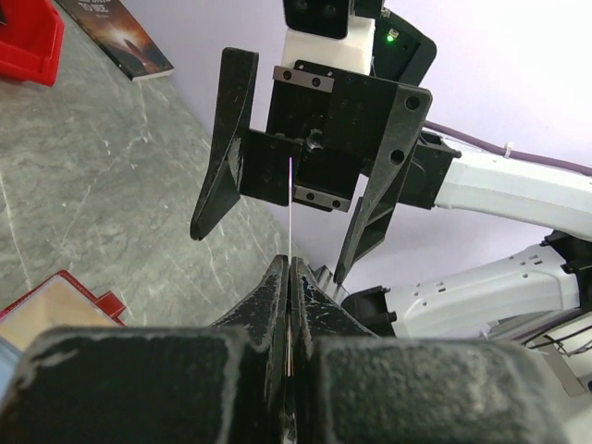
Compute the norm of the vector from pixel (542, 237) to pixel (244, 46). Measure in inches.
25.7
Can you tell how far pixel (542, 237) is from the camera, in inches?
25.4
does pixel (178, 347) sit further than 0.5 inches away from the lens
yes
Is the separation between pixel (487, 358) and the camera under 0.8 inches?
no
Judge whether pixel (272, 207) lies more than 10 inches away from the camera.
yes
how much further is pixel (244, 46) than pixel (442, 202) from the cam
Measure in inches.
13.9
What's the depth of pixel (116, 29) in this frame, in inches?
24.6
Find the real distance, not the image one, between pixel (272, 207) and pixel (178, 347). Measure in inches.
27.1
